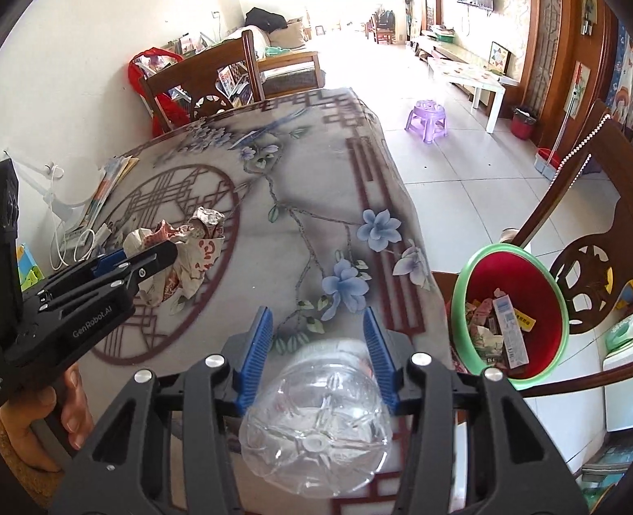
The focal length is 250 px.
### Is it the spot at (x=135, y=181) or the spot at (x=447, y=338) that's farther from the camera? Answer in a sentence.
I think the spot at (x=135, y=181).

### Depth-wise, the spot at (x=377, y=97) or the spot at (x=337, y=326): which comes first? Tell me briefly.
Going with the spot at (x=337, y=326).

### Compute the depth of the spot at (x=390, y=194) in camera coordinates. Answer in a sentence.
It's roughly 0.341 m from the lens.

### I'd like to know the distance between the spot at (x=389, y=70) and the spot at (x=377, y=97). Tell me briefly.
Best guess: 0.900 m.

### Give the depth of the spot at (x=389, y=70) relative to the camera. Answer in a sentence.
It's 2.333 m away.

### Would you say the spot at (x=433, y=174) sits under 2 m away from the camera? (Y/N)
Y

